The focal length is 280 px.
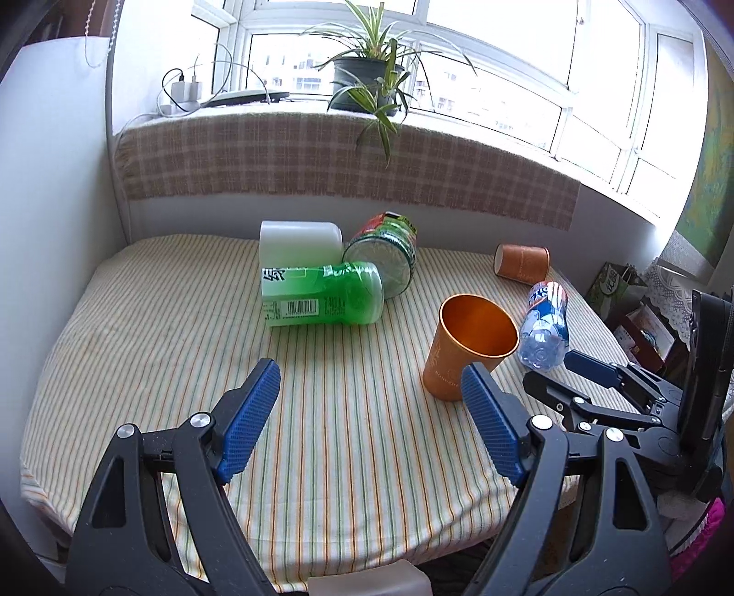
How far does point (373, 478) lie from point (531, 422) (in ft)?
0.514

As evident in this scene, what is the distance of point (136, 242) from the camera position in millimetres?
401

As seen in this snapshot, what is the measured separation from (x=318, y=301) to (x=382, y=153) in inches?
10.47

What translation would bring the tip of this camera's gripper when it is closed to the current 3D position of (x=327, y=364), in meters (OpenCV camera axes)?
(-0.038, 0.034, 0.129)

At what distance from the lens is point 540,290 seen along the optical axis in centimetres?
32.8

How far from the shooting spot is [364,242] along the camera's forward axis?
11.78 inches

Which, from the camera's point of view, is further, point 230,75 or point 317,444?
point 230,75

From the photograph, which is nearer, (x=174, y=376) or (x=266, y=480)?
(x=266, y=480)

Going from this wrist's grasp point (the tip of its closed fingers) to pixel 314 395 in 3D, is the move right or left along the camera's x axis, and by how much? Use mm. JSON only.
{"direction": "left", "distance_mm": 46}

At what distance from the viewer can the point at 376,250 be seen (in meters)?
0.298

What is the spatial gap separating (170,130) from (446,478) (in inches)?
21.89

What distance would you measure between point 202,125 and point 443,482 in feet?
1.715

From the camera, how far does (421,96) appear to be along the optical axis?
964 millimetres

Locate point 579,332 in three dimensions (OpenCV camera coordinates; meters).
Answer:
(0.335, 0.066, 0.354)

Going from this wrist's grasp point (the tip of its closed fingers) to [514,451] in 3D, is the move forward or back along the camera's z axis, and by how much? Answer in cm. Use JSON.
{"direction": "back", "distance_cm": 6.7}

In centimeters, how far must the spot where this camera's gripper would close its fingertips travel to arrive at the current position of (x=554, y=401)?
11.9

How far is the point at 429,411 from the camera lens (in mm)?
236

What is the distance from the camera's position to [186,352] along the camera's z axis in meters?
0.232

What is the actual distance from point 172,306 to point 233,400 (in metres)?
0.265

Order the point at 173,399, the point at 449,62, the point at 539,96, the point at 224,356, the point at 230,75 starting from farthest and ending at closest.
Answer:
the point at 539,96 > the point at 449,62 > the point at 230,75 > the point at 224,356 > the point at 173,399

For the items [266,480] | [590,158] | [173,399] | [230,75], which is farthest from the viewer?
[590,158]

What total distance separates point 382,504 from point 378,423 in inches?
2.84

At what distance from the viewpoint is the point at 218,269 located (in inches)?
13.29

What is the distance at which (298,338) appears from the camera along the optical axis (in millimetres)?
277

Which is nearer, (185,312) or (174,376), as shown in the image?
(174,376)

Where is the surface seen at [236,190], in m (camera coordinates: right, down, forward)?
(-0.210, -0.160, 0.396)

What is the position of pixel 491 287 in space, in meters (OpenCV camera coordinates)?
(0.189, -0.006, 0.408)
